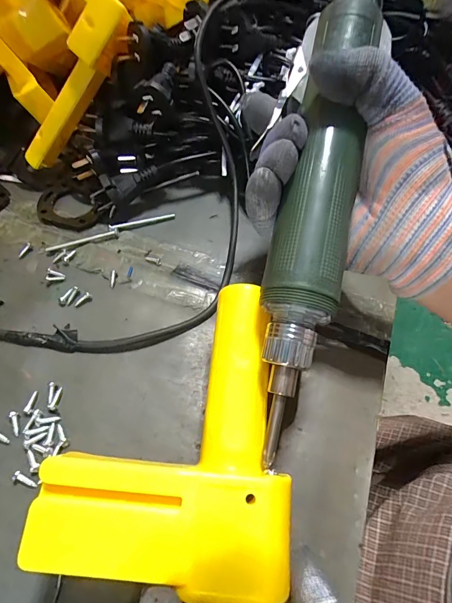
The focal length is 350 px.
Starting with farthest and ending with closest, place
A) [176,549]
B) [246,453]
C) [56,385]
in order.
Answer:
[56,385]
[246,453]
[176,549]

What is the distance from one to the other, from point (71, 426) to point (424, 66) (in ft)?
1.53

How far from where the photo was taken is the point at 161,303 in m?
0.26

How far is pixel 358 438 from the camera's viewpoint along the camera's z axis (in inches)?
8.65

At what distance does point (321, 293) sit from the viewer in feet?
0.53

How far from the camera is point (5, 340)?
0.769 feet

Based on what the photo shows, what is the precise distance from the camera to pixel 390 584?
0.26 meters

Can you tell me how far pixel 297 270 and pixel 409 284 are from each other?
0.08 m

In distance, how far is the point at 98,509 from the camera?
0.14m

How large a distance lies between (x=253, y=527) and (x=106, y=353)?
0.14m

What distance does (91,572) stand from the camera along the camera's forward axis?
0.453 feet

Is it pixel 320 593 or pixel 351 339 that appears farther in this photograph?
pixel 351 339

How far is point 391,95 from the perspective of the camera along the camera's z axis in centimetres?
16.7

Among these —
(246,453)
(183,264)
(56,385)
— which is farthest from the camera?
(183,264)

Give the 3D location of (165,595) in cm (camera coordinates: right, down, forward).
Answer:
(-2.4, 11.4, 13.5)

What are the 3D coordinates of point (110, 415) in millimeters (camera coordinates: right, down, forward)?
(-72, 71, 217)

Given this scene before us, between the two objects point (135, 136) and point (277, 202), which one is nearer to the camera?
point (277, 202)

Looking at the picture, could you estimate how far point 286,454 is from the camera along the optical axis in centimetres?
21.0

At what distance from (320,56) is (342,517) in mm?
241

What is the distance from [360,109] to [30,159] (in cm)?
27.0

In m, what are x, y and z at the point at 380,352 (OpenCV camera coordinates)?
(0.112, 0.037, 0.252)

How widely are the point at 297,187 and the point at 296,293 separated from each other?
0.183 ft

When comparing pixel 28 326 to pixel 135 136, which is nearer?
pixel 28 326
